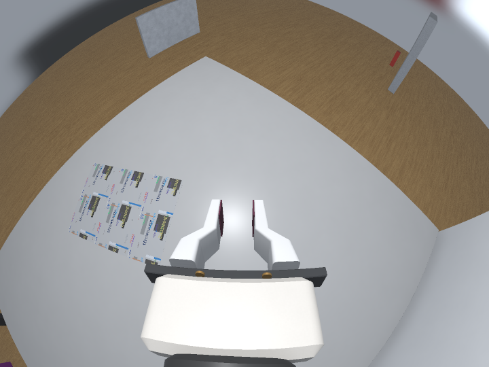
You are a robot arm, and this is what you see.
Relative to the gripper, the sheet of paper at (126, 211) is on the left.
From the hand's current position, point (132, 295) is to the left.
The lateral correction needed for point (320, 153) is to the right.
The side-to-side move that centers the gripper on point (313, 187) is 17 cm to the right.
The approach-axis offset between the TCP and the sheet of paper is 22 cm.
